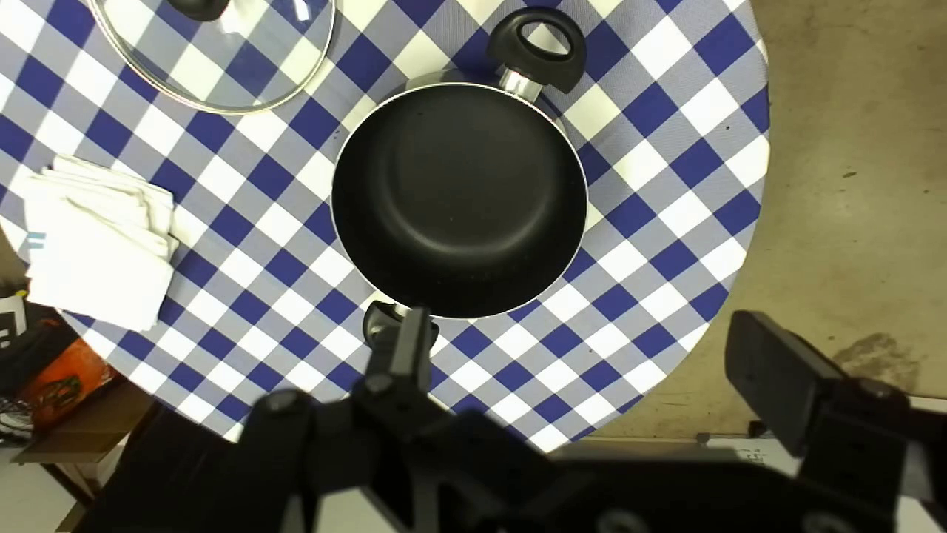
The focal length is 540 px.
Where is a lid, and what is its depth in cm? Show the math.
Pixel: (228, 54)
Edge pixels: (123, 57), (322, 57)
Span in the image = 322 − 123 = 199 px
Actual span ≈ 20.7 cm
Distance from the camera = focal length × actual span ÷ span in the image = 540 × 20.7 ÷ 199 = 56.2 cm
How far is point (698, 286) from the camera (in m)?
0.660
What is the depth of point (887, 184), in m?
1.355
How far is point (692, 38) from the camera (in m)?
0.523
